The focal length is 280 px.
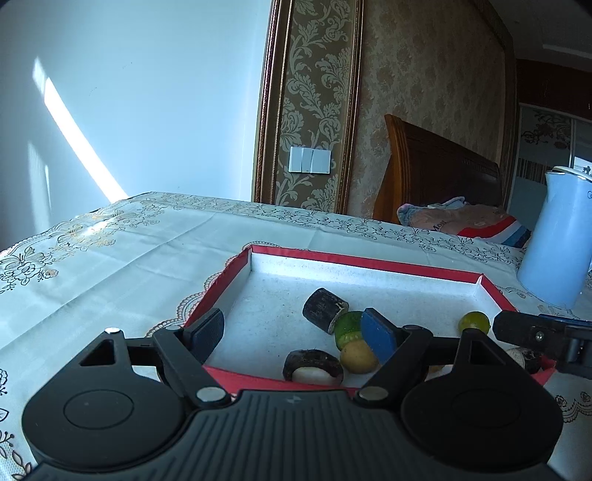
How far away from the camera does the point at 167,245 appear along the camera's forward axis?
383 millimetres

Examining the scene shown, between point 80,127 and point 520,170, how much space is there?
4.055 m

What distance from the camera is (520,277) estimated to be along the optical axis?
0.379 metres

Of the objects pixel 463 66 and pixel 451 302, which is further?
pixel 463 66

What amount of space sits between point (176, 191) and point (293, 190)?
0.404 metres

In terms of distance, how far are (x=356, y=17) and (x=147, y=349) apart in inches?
49.33

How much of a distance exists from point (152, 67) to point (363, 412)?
3.061ft

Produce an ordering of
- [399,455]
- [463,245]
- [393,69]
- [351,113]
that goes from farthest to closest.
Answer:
[393,69], [351,113], [463,245], [399,455]

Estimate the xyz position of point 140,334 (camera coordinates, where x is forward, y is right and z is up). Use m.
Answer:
(0.208, -0.133, -0.077)

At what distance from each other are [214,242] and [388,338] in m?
0.353

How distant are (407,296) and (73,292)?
15.45 inches

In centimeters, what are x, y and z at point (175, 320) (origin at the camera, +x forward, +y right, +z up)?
(23.6, -10.9, -6.9)

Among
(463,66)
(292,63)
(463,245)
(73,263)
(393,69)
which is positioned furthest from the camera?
(463,66)

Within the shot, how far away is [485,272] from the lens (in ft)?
1.320

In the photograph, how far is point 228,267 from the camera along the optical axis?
274 mm

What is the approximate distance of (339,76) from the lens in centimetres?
89.2

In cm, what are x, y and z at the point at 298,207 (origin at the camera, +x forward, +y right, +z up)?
(101.0, 2.3, 14.2)

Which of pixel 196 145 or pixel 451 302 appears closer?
pixel 451 302

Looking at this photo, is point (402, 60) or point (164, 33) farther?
point (402, 60)

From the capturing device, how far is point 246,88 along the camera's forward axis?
77.9cm

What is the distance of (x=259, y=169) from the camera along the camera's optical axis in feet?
2.845

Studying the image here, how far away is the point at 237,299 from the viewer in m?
0.279

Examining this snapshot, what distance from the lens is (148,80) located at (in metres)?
0.645
